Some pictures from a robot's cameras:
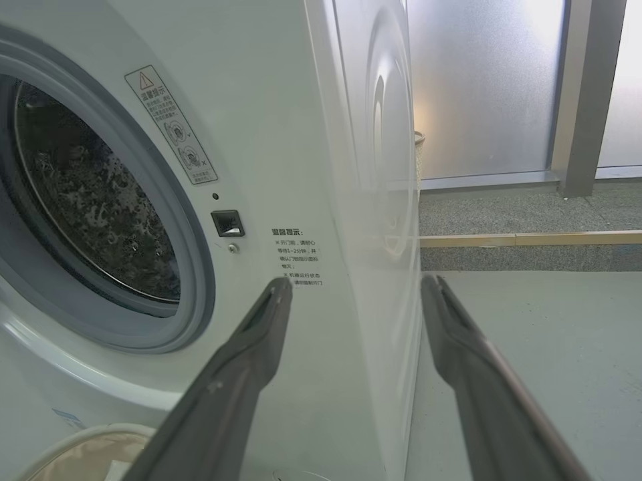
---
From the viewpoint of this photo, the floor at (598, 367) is 58.4 centimeters away.
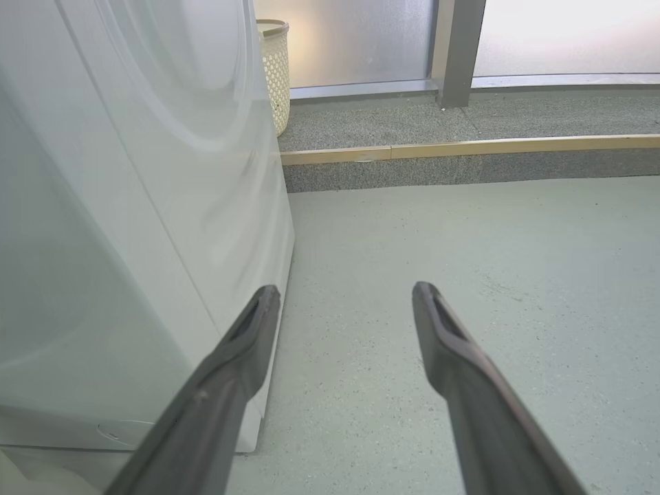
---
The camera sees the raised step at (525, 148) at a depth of 83.0 centimeters.
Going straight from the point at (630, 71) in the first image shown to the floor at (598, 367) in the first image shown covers 83.1 centimeters.
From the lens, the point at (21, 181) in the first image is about 43.0 centimeters away.
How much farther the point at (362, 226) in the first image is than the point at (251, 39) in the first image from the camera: 8.0 centimeters.
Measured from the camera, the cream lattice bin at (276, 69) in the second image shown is 78.7 centimeters away.
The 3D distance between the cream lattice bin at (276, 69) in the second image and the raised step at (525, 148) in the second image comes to 64.5 centimeters.
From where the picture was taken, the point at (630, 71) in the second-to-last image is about 80.5 centimeters away.
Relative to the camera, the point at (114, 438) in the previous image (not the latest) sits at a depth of 46.0 centimeters.
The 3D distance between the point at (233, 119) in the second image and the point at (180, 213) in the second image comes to 17.5 centimeters.
